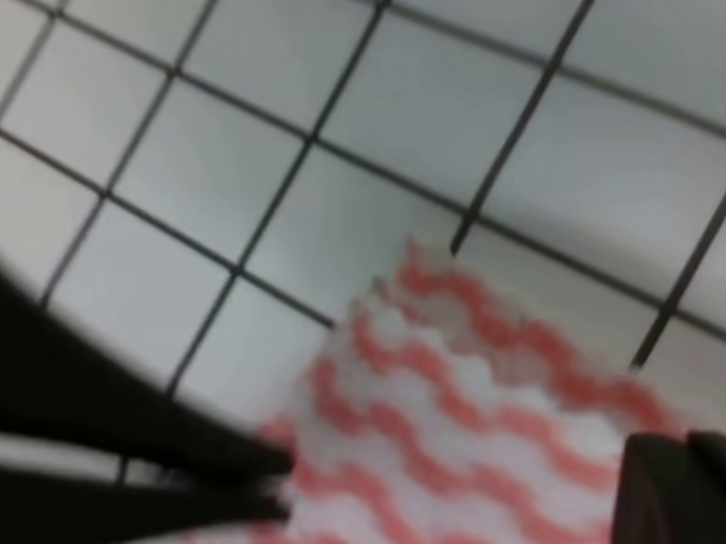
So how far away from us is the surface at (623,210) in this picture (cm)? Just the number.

19.2

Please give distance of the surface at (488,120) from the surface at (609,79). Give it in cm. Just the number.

2.9

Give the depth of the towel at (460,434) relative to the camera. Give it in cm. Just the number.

18.4

